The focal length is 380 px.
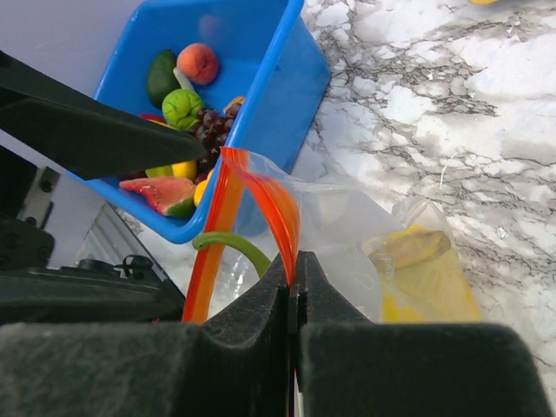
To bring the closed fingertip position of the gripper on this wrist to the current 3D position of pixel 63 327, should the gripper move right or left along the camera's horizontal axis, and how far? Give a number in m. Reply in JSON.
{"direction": "left", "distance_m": 0.027}

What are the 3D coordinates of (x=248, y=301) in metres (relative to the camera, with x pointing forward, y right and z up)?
(0.093, -0.007, -0.023)

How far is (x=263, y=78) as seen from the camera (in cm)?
37.8

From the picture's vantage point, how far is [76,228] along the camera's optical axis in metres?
0.770

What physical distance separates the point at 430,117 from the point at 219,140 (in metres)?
0.267

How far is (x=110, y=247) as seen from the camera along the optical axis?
72.4cm

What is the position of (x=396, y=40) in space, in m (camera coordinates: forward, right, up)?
(0.445, 0.144, 0.205)

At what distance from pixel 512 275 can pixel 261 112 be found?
0.925ft

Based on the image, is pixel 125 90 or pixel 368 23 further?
pixel 125 90

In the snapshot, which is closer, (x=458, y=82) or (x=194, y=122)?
(x=458, y=82)

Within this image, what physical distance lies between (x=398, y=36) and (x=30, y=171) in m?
0.414

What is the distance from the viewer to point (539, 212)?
0.978ft

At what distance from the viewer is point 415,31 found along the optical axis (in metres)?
0.432

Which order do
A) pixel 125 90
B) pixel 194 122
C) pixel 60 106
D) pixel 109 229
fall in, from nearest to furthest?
pixel 60 106
pixel 194 122
pixel 125 90
pixel 109 229

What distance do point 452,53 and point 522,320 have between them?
0.282 meters

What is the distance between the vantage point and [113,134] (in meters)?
0.164

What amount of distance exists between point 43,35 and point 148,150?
574 mm

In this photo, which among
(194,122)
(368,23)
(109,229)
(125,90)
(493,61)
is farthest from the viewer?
(109,229)

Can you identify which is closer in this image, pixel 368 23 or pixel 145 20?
pixel 368 23

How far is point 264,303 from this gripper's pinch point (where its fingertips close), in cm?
5.9

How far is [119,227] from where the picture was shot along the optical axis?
0.726 meters

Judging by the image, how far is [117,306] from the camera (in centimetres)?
12.9

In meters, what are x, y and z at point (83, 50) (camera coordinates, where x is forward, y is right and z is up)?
(0.642, -0.314, 0.257)

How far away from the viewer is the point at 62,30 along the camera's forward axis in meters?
0.614

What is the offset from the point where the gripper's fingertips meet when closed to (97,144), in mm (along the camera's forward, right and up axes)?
(21, -85, 47)

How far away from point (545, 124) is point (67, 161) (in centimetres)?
36.4

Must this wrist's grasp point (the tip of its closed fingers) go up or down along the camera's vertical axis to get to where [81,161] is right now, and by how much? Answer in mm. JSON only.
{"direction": "up", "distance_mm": 41}
